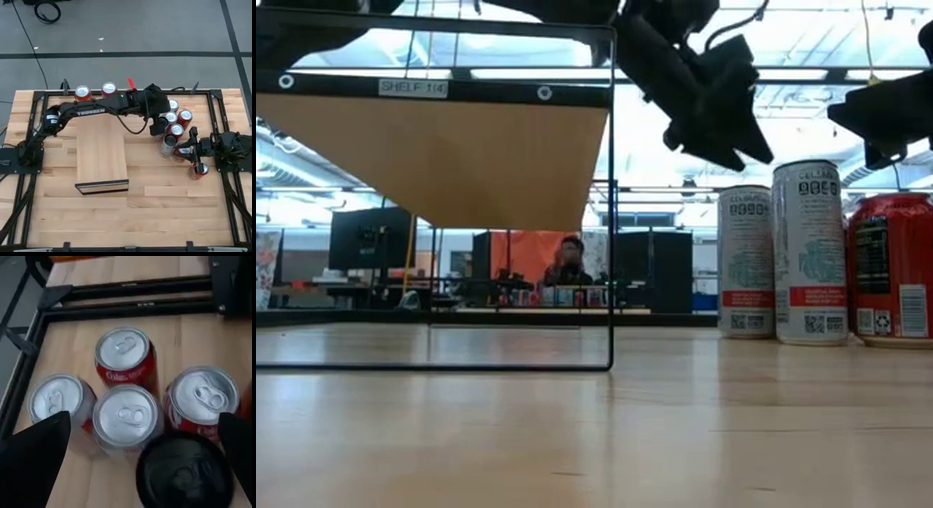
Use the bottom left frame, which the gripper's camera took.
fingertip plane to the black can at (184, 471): 0.006 m
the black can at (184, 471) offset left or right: 0.023 m to the right
